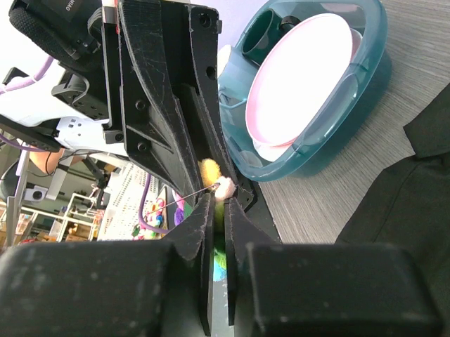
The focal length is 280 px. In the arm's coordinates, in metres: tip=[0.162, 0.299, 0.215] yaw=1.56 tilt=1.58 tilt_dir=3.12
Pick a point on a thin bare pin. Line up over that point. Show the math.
Thin bare pin: at (218, 184)
Spot straight below the gripper: (405, 277)
Gap right in the picture: about 0.003 m
Gap up in the picture: about 0.008 m
Picture right, in the arm's axes = (cos(yaw), sin(yaw)) = (cos(1.56), sin(1.56)) = (0.011, 1.000)
Picture up, in the arm's axes = (-sin(yaw), cos(yaw)) = (-1.000, 0.011)
Move = gap right * picture right + gap up * picture up = 0.003 * (0.011, 1.000) + 0.008 * (-1.000, 0.011) = (-0.008, 0.003) m
New position = tip + move = (0.162, 0.299) + (-0.008, 0.003) = (0.154, 0.302) m
Distance to move = sqrt((-0.008)^2 + 0.003^2) = 0.009 m
Already lined up (within 0.02 m)? 0.009 < 0.02, so yes
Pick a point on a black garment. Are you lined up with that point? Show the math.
Black garment: at (403, 210)
Spot straight below the gripper: (405, 277)
Gap right in the picture: about 0.024 m
Gap up in the picture: about 0.052 m
Picture right, in the arm's axes = (cos(yaw), sin(yaw)) = (cos(1.56), sin(1.56)) = (0.011, 1.000)
Picture up, in the arm's axes = (-sin(yaw), cos(yaw)) = (-1.000, 0.011)
Move = gap right * picture right + gap up * picture up = 0.024 * (0.011, 1.000) + 0.052 * (-1.000, 0.011) = (-0.052, 0.025) m
New position = tip + move = (0.162, 0.299) + (-0.052, 0.025) = (0.110, 0.324) m
Distance to move = sqrt((-0.052)^2 + 0.025^2) = 0.058 m
Lined up (within 0.02 m)? 0.058 >= 0.02, so no
